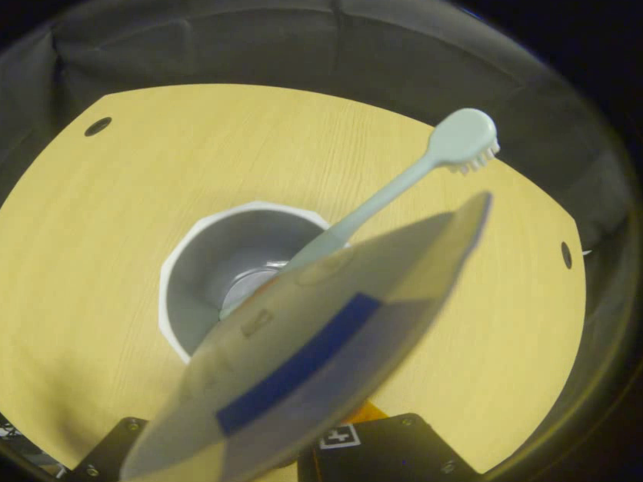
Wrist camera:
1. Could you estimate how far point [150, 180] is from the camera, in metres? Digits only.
0.219
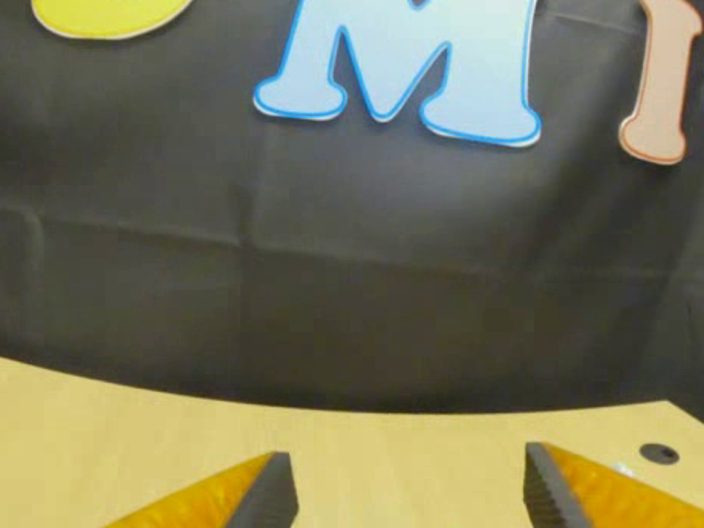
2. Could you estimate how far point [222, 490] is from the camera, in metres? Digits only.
0.119
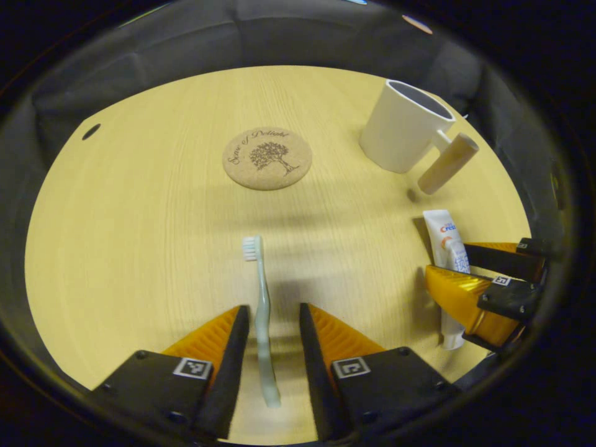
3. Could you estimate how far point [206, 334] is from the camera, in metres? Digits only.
0.092
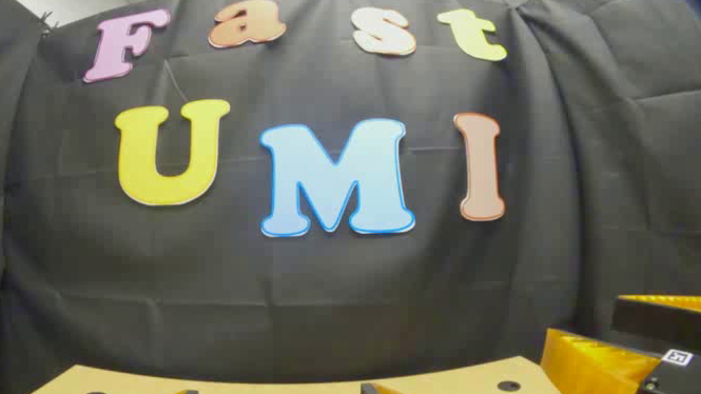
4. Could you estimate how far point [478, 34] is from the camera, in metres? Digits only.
1.068
